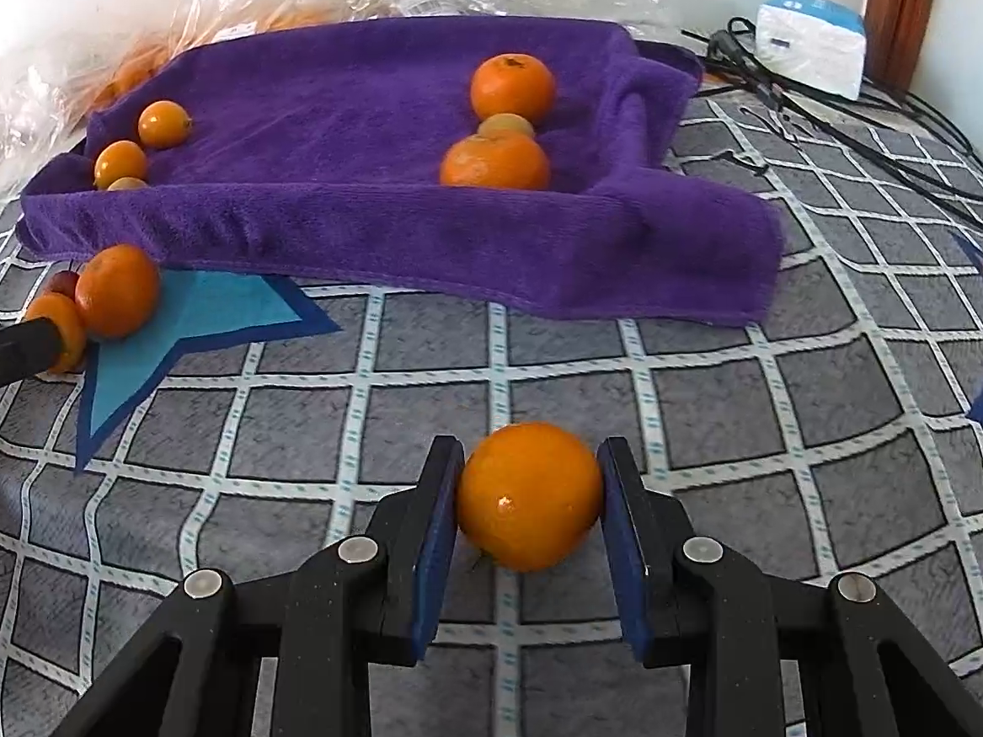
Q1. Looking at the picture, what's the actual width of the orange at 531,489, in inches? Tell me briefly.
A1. About 1.1 inches across.

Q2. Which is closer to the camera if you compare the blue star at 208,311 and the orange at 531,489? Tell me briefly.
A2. The orange, I think.

